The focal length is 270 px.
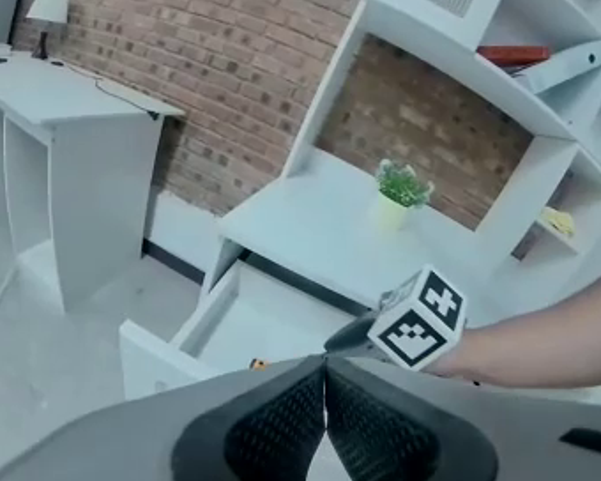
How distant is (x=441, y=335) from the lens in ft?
0.727

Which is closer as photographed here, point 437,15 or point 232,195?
point 437,15

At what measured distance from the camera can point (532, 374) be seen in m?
0.191

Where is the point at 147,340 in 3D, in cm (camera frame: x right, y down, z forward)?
(-14.7, 9.6, 23.3)

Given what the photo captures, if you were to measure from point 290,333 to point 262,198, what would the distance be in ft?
0.962

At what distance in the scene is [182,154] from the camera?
3.575 feet

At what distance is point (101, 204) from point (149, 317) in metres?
0.494

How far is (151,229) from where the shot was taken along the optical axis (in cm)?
124.1

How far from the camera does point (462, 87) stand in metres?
0.760

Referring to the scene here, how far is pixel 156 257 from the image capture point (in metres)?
1.291

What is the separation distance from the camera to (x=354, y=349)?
0.313 metres

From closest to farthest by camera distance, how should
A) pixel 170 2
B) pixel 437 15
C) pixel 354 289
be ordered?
pixel 354 289
pixel 437 15
pixel 170 2

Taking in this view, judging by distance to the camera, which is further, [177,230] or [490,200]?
[177,230]

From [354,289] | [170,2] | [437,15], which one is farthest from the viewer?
[170,2]

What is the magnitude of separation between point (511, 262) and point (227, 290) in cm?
106.4

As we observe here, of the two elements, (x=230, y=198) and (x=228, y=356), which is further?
(x=230, y=198)

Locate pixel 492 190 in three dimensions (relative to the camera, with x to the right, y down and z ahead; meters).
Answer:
(0.749, -0.193, 0.885)

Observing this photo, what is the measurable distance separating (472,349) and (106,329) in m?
1.158

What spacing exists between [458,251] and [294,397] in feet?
3.107

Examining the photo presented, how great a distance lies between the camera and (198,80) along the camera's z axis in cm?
93.9

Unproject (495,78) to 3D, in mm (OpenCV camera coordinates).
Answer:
(507, -423, 523)

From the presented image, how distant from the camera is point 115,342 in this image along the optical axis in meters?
0.877

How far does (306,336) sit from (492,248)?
667 millimetres
